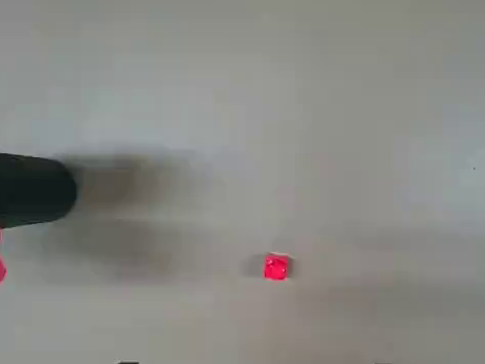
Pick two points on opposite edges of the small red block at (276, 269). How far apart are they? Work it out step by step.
Real span ≈ 3.7 cm
Edge pixels: (275, 280), (278, 254)
Span in the image = sqrt((278 - 275)^2 + (280 - 254)^2) = 26 px
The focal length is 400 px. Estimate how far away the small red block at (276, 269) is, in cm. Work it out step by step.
Depth = focal length * real span / span in the image = 400 * 3.7 / 26 = 56.9 cm
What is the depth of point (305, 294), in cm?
62.1
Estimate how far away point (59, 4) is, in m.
0.57
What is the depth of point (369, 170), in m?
0.60
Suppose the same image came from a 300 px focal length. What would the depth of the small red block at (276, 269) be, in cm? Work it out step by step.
Depth = focal length * real span / span in the image = 300 * 3.7 / 26 = 42.7 cm
